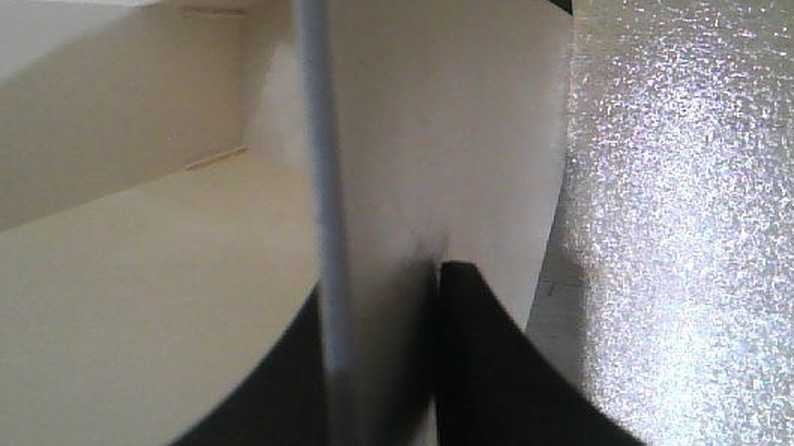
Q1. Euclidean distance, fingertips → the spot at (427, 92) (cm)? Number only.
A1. 3.6

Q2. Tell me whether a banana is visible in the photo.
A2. No, there isn't one.

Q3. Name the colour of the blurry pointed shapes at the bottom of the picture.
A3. Black

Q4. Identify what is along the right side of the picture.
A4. A shiny, speckled silvery surface

